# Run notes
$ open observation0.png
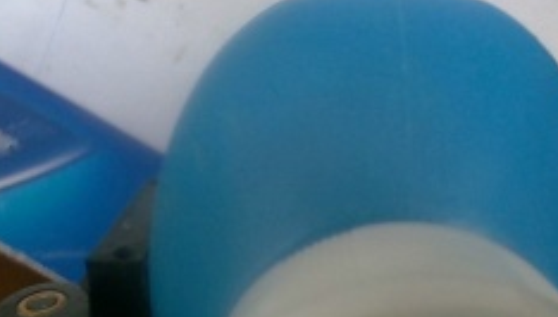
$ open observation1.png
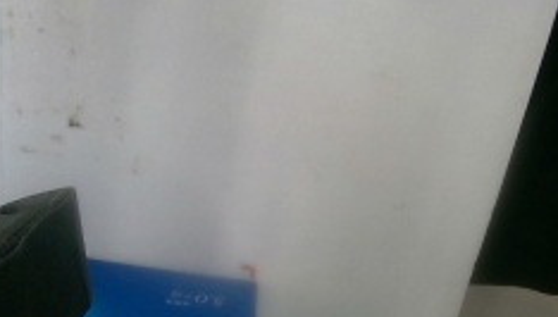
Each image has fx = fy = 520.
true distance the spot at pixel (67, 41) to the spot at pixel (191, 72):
6.8cm
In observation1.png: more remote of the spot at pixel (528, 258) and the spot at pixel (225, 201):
the spot at pixel (528, 258)
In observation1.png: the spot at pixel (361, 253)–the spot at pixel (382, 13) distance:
14.6cm
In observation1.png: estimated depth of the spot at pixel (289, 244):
32.3cm
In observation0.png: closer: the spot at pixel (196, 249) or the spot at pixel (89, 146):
the spot at pixel (196, 249)
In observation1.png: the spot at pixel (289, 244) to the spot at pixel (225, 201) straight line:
4.9cm
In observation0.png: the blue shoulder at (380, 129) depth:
8.0cm
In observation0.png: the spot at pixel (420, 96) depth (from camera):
8.2cm
